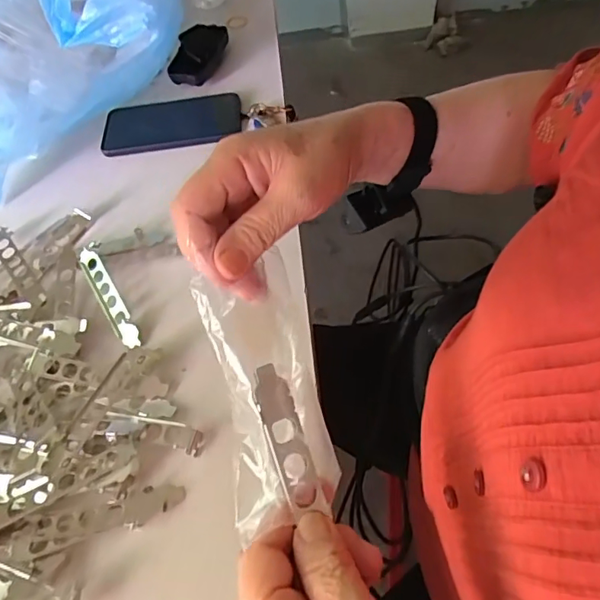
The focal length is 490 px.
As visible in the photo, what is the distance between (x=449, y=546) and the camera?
343 mm

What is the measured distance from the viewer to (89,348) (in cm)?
46.0

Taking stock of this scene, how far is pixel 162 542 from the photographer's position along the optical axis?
39.0cm

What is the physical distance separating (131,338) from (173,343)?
0.04 m

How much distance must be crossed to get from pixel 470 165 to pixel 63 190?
0.46 meters

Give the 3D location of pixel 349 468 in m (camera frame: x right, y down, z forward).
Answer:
(0.068, 0.209, 0.648)

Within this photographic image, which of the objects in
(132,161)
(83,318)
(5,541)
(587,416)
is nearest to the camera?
(587,416)

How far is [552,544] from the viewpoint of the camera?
7.79 inches

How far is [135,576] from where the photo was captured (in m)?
0.38

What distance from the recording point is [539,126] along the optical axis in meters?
0.34

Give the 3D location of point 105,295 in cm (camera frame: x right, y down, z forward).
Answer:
(-18.0, -0.9, 48.1)

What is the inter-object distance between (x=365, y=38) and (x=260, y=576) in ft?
5.48

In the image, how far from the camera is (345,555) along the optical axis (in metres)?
0.24

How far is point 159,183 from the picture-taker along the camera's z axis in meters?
0.59

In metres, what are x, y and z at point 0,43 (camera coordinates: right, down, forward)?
(-0.366, -0.321, 0.604)

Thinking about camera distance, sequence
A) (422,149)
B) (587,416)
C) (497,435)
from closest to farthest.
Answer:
(587,416)
(497,435)
(422,149)

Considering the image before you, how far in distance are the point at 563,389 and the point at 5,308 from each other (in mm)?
480

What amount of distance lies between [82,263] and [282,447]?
0.32m

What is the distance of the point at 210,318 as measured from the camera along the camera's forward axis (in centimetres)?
27.3

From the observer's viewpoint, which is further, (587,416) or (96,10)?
(96,10)

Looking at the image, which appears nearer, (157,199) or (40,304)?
(40,304)

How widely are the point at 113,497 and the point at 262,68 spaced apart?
53.2cm

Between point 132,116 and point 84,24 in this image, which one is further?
point 132,116
